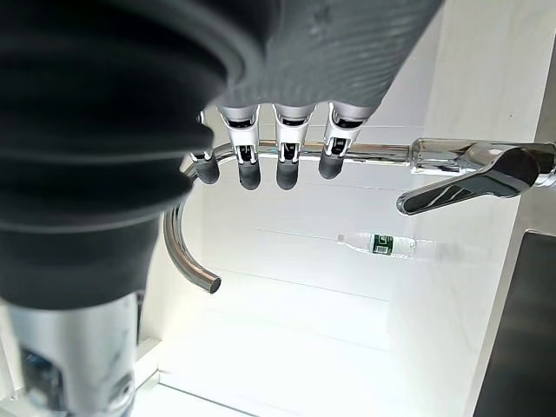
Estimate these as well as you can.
Which has the larger distance to the camera, the point at (285, 288) or the point at (467, 362)? Answer: the point at (285, 288)
How far from the camera would you say the point at (72, 348) is? Answer: roughly 52 millimeters
How far would I have to move to get from the point at (72, 348) to the point at (533, 402) in a straight line? Answer: roughly 473 millimeters
Checking: how far is the point at (270, 69) from the point at (285, 288)? Answer: roughly 1728 millimeters
